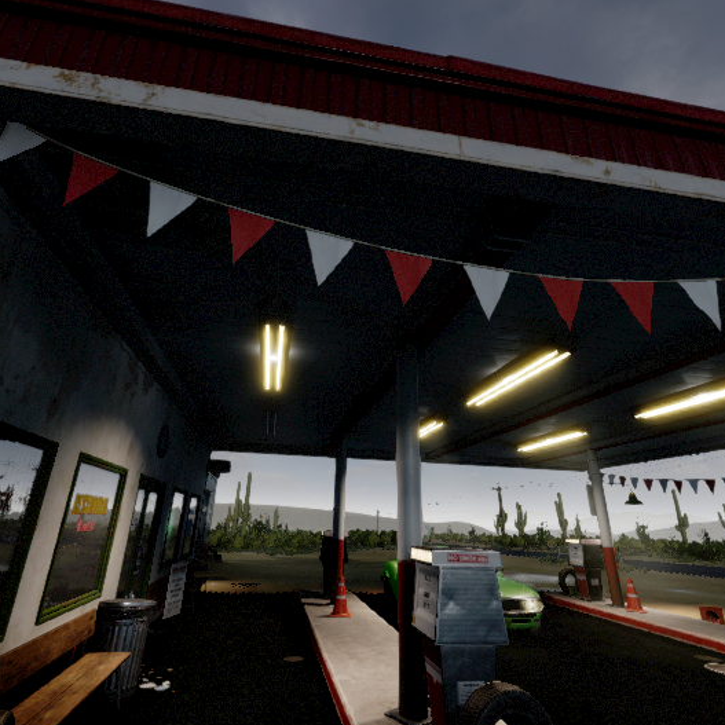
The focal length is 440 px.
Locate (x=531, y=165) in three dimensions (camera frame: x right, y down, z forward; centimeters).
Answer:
(107, -125, 276)

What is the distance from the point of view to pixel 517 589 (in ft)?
27.8

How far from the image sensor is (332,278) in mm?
4597

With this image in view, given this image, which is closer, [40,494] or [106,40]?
[106,40]

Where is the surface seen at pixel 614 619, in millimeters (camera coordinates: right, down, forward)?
(5917, 6029, 10931)

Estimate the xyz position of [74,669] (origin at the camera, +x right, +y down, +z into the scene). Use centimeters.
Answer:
(-292, 310, 456)

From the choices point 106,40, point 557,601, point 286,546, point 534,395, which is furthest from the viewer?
point 286,546

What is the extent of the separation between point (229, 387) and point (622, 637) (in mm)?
9300

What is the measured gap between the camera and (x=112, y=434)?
5.53 metres

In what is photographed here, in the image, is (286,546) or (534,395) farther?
(286,546)

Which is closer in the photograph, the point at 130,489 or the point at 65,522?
the point at 65,522

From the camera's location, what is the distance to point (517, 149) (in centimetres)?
278

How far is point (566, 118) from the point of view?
3.01m

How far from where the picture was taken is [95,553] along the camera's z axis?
220 inches

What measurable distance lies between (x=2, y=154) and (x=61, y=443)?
2.78 meters

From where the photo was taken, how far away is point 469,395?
8.37 m

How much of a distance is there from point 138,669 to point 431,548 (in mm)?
3976

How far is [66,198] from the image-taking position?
8.07 feet

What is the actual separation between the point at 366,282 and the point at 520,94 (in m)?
2.26

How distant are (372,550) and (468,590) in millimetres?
45394

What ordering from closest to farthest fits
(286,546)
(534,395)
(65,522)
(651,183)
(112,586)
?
(651,183) < (65,522) < (112,586) < (534,395) < (286,546)

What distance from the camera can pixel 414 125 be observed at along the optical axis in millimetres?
2708

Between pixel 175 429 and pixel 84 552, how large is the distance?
3.92 meters
